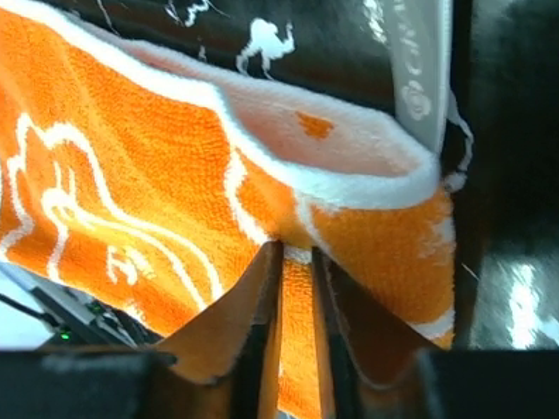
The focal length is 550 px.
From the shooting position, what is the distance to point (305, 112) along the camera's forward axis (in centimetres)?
11.6

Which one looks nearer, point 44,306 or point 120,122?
point 120,122

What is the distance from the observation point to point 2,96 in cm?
21.5

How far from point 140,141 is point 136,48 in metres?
0.027

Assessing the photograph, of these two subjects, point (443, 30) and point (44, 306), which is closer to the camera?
point (443, 30)

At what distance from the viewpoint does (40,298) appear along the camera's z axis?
625mm

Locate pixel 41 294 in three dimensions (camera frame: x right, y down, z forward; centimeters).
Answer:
(-26.3, 9.3, 62.7)

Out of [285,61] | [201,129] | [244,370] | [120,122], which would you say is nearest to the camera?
[244,370]

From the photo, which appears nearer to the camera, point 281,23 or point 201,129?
point 281,23

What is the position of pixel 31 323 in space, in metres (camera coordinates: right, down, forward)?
(-0.283, 0.130, 0.650)

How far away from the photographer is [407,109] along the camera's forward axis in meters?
0.103

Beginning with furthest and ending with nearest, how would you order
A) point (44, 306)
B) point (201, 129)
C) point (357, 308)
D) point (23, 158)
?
point (44, 306) > point (23, 158) > point (201, 129) > point (357, 308)

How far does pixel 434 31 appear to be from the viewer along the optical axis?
0.088 m

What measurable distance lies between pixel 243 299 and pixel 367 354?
0.108ft

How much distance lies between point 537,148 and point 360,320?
4.1 centimetres

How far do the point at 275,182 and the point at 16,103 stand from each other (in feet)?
0.446

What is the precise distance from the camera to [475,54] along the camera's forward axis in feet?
0.282

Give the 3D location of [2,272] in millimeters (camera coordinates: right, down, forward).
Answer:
(-376, 85, 767)

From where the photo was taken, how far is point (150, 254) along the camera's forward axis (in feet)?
0.692

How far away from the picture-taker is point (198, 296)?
0.678 ft

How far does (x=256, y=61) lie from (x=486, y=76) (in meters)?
0.055

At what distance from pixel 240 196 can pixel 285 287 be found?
0.029 m

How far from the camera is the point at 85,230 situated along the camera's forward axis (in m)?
0.238
